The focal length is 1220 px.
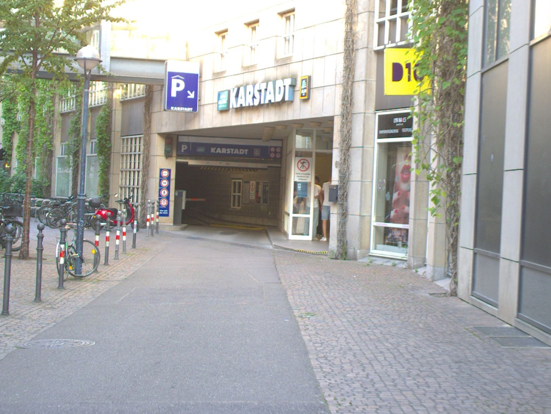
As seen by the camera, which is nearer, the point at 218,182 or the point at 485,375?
the point at 485,375

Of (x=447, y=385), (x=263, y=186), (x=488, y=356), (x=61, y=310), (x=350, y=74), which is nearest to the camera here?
(x=447, y=385)

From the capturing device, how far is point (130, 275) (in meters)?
22.4

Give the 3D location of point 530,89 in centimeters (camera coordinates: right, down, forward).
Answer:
(286, -131, 1369)

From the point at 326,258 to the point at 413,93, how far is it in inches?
262

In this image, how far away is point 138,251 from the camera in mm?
28400

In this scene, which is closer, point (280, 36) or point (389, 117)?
point (389, 117)

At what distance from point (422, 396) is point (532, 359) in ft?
7.42

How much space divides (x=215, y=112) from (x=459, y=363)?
26446mm

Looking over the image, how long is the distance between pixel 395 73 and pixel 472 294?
10110mm

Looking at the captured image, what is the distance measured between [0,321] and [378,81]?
14569 millimetres

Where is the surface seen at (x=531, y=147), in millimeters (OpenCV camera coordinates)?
(2832, -650, 13471)

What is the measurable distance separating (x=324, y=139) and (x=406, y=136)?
7.81 m

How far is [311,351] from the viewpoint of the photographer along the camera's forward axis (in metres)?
11.5

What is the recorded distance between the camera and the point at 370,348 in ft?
38.4

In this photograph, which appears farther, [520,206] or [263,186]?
[263,186]

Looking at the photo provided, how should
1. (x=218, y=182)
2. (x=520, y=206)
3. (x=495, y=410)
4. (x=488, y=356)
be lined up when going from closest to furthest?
(x=495, y=410), (x=488, y=356), (x=520, y=206), (x=218, y=182)

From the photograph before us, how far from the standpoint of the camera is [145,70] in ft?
124

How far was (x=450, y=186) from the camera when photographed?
2090 cm

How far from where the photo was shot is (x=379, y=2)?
1050 inches

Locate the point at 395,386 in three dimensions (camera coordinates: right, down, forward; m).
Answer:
(0.93, 1.38, 9.45)

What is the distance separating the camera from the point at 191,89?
3654 centimetres

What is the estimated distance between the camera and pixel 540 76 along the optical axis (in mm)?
13294
